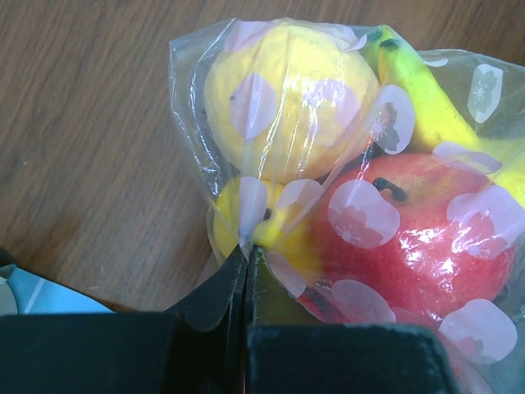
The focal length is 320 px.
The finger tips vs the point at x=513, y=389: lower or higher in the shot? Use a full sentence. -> The finger tips are higher in the shot.
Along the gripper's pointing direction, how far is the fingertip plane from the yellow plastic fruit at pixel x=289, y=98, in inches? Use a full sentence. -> To be level with the yellow plastic fruit at pixel x=289, y=98, the gripper must still advance 2.1 in.
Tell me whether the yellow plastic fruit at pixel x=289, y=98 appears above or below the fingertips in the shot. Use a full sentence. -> In the shot, the yellow plastic fruit at pixel x=289, y=98 is above the fingertips.
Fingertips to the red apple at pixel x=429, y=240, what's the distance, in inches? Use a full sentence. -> The straight-line distance between the gripper tips and the red apple at pixel x=429, y=240 is 3.1 in.
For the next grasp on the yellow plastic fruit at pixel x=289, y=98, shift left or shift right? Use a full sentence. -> To line up with the yellow plastic fruit at pixel x=289, y=98, the gripper must shift right.
